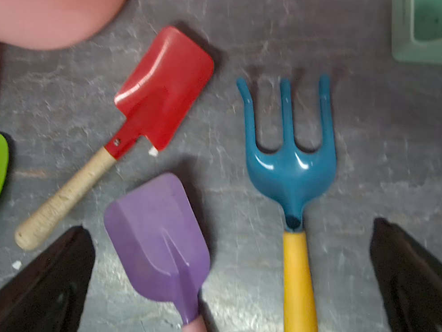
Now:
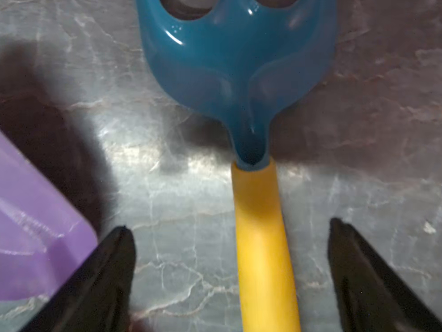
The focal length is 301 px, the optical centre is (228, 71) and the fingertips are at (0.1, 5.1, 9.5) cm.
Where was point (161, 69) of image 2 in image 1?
[253, 176]
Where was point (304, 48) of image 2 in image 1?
[320, 173]
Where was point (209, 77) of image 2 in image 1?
[274, 182]
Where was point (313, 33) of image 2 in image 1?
[325, 166]
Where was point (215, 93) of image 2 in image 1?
[277, 191]
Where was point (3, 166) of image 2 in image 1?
[175, 214]
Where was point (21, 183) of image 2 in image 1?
[179, 225]
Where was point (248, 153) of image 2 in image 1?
[291, 223]
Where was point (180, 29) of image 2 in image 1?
[263, 158]
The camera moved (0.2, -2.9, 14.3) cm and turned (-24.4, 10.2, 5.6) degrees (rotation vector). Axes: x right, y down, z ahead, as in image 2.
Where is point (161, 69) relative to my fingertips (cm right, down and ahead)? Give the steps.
Match in image 1: (253, 176)
Lens distortion: small
With the camera's turn undone = (253, 176) rotated by (24.4, -10.2, -5.6) degrees = (202, 43)
Disparity in x = 202 − 161 = 41 px
Pixels from centre = 202 − 228 = -26 px
Depth = (focal length × move right − pixels from centre × move ahead) ÷ disparity = (301 × 0.2 − (-26) × 14.3) ÷ 41 = (60.2 − (-371.8)) ÷ 41 = 432 ÷ 41 = 10.5 cm
Right of the camera = (x − centre x) × depth ÷ focal length = (161 − 228) × 10.5 ÷ 301 = -2.3 cm
Down from the camera = (y − centre y) × depth ÷ focal length = (69 − 71) × 10.5 ÷ 301 = -0.1 cm
From the fingertips = (right, down, depth) − fingertips = (-2.3, -0.1, 10.5) − (0.1, 5.1, 9.5) = (-2.4, -5.2, 1.0) cm
Would closing now pinch that exact spot? no
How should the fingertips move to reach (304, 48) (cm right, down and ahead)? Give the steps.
Match in image 1: (320, 173)
Lens distortion: small
With the camera's turn undone = (320, 173) rotated by (24.4, -10.2, -5.6) degrees = (263, 34)
Disparity in x = 263 − 304 = -41 px
Pixels from centre = 263 − 228 = 35 px
Depth = (focal length × move right − pixels from centre × move ahead) ÷ disparity = (301 × 0.2 − 35 × 14.3) ÷ (-41) = (60.2 − 500.5) ÷ (-41) = -440.3 ÷ (-41) = 10.7 cm
Right of the camera = (x − centre x) × depth ÷ focal length = (304 − 228) × 10.7 ÷ 301 = 2.7 cm
Down from the camera = (y − centre y) × depth ÷ focal length = (48 − 71) × 10.7 ÷ 301 = -0.8 cm
From the fingertips = (right, down, depth) − fingertips = (2.7, -0.8, 10.7) − (0.1, 5.1, 9.5) = (2.6, -5.9, 1.2) cm
Would closing now pinch that exact spot? no
